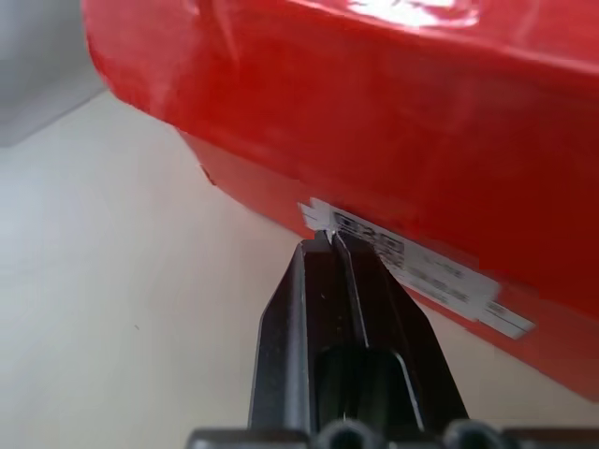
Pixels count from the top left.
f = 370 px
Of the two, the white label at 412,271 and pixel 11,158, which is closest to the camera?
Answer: the white label at 412,271
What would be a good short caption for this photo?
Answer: Gripper reaching toward a shiny red object
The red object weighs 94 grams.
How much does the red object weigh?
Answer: 94 grams
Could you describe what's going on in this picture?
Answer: A dark, tapered gripper points toward a glossy red object with a white printed sticker on its side. The object rests on a plain, pale surface, with a greyish area in the upper left corner.
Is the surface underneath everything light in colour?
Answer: Yes, the surface is a pale, off-white colour.
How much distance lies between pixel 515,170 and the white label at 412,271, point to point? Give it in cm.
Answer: approximately 4.2 centimetres
